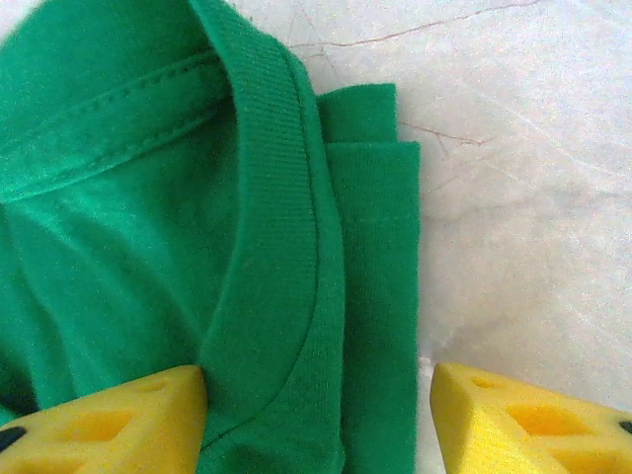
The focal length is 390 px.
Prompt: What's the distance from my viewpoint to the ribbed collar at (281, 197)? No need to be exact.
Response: Approximately 3 in.

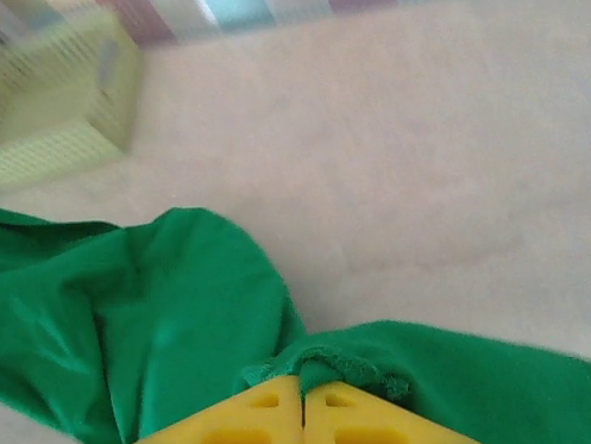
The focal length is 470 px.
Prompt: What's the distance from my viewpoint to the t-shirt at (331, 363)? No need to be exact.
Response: Approximately 3 in.

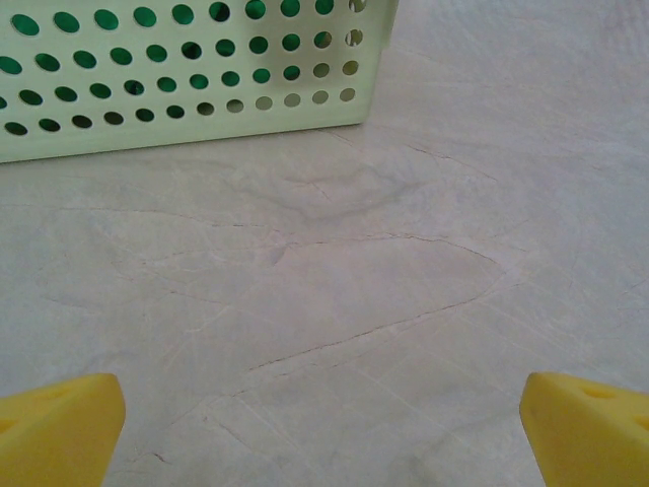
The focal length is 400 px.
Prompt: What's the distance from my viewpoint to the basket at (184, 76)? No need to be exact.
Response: Approximately 7 in.

